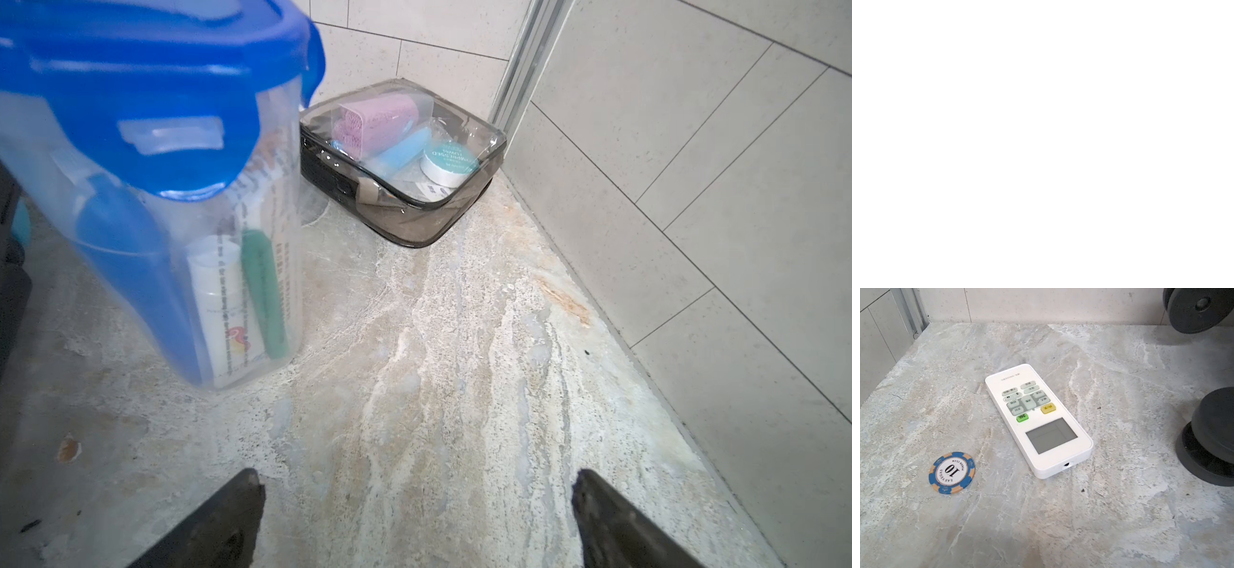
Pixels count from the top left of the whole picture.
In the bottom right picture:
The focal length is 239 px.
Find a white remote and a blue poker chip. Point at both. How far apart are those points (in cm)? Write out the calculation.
White remote: pixel (1038, 421), depth ~ 21.8 cm
Blue poker chip: pixel (951, 472), depth ~ 21.3 cm
Gap in the image plane ~ 8.9 cm
Depth gap = 21.8 - 21.3 = 0.5 cm
Distance = sqrt(gap in the image plane**2 + depth gap**2) = sqrt(8.9**2 + 0.5**2) = 8.9 cm
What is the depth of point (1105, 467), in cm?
20.1
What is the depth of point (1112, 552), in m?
0.161
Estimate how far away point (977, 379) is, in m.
0.293
